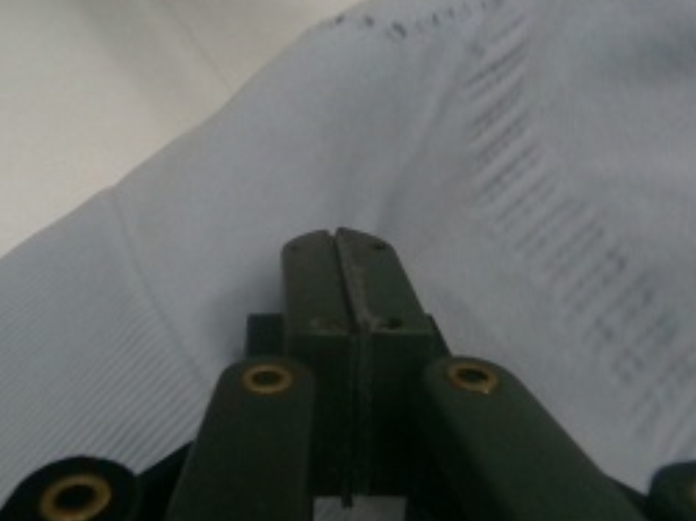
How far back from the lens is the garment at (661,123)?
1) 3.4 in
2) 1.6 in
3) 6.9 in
3
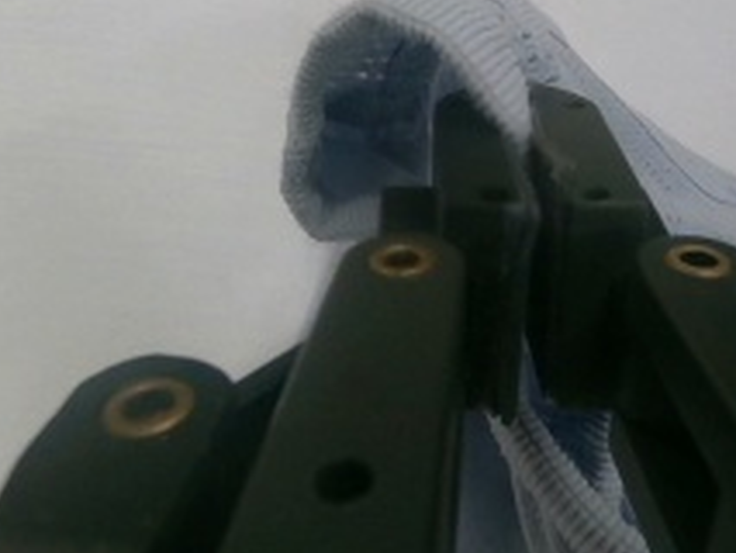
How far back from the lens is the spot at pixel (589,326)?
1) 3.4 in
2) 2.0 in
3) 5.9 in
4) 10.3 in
1
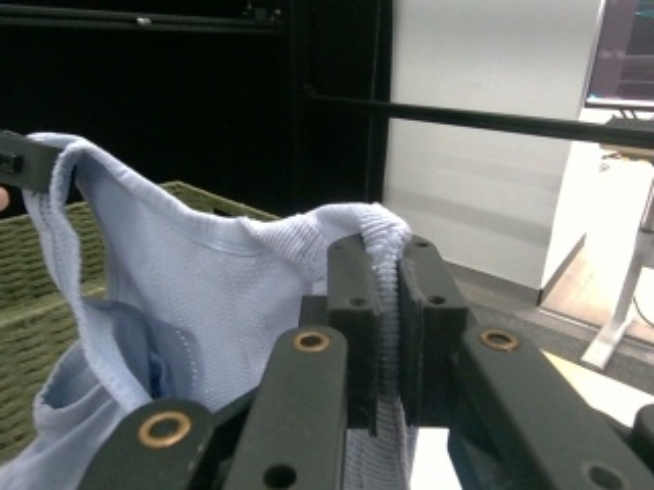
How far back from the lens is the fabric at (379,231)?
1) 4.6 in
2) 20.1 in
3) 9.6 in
1
